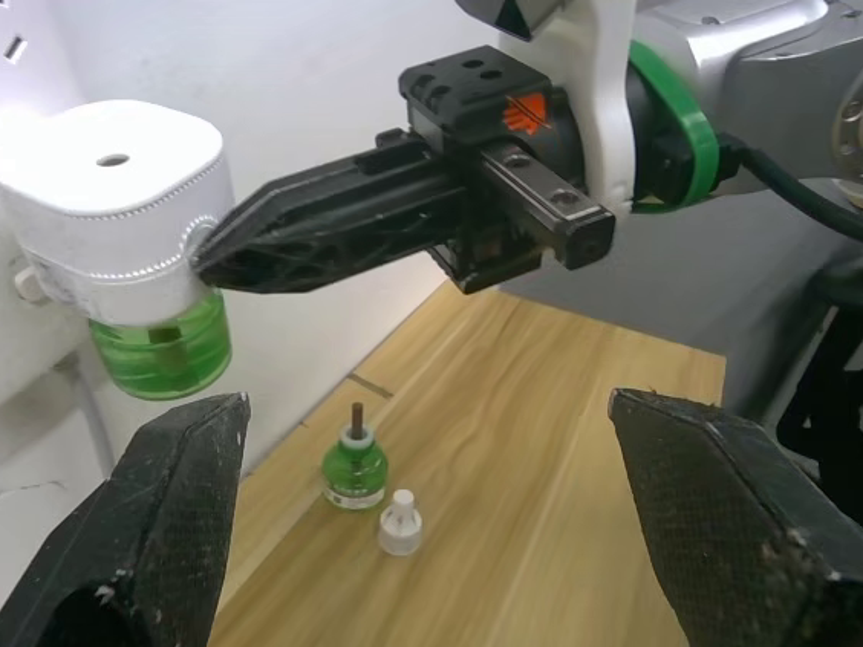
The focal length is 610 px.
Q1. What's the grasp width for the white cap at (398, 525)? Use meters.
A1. 0.025 m

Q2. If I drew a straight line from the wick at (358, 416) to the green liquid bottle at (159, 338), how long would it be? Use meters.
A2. 0.210 m

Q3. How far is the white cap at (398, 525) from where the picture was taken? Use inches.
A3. 14.6 in

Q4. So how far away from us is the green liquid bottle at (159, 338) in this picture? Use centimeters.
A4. 17.7 cm

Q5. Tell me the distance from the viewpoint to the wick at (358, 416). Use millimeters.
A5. 377 mm

